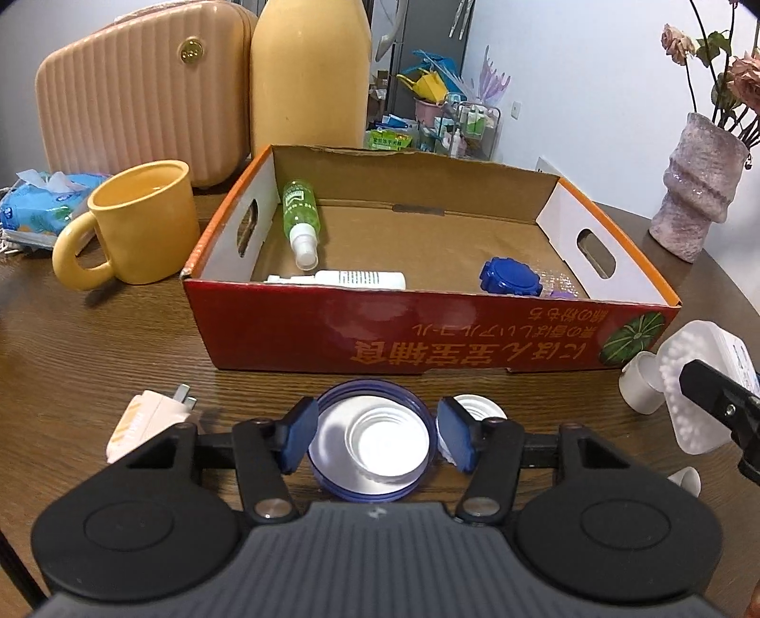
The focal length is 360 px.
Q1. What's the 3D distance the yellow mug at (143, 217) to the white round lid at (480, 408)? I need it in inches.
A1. About 10.4 inches apart.

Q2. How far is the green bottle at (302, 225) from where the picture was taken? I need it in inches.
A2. 11.1 inches.

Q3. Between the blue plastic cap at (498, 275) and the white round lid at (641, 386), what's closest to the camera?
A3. The white round lid is closest.

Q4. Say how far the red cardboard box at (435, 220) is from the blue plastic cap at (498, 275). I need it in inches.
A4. My estimate is 4.8 inches.

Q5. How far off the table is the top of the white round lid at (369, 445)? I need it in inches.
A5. Its top is 0.8 inches up.

